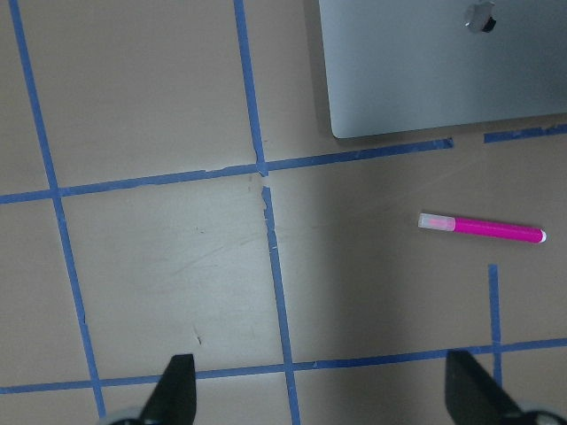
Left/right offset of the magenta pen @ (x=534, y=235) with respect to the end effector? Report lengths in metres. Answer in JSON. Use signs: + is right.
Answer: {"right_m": 0.254}
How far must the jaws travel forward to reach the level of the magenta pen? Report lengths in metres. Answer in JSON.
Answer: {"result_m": 0.279}
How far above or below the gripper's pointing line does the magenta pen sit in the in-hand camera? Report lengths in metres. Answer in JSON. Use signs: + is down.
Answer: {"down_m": -0.005}
